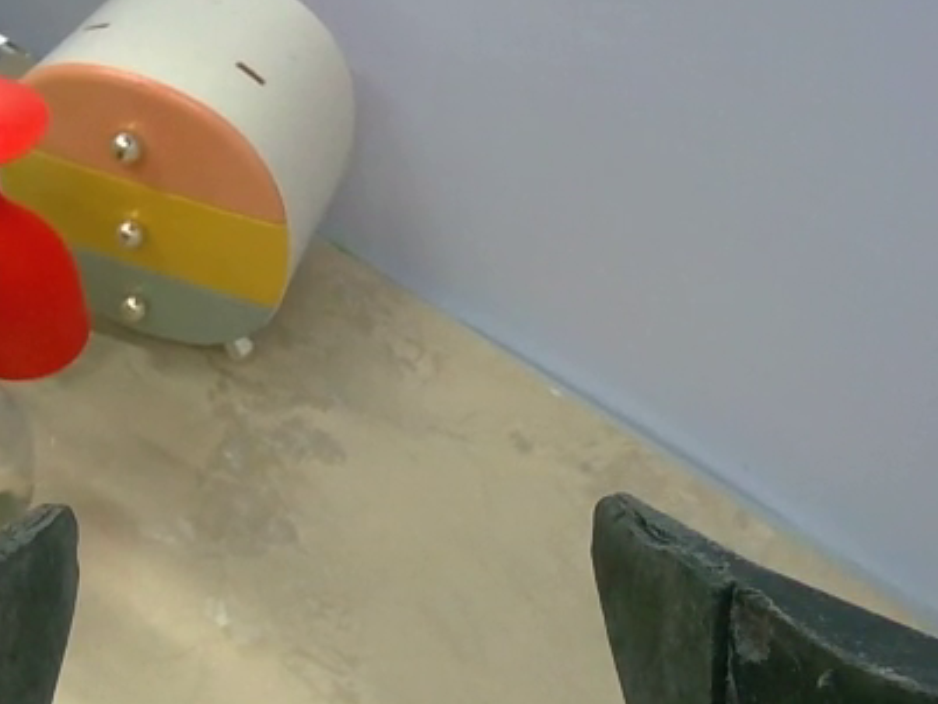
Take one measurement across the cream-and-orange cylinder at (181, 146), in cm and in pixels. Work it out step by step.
Physical size ≈ 22.4 cm
Edge pixels: (26, 75), (323, 212)
Apparent size = sqrt((323 - 26)^2 + (212 - 75)^2) = 327 px
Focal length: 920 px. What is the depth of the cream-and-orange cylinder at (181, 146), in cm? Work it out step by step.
Distance from the camera = focal length * physical size / apparent size = 920 * 22.4 / 327 = 63.0 cm
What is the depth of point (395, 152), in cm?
78.6
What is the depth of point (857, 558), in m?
0.734
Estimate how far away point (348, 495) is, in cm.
71.4
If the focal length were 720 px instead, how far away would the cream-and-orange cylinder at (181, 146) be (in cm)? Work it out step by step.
Distance from the camera = focal length * physical size / apparent size = 720 * 22.4 / 327 = 49.3 cm
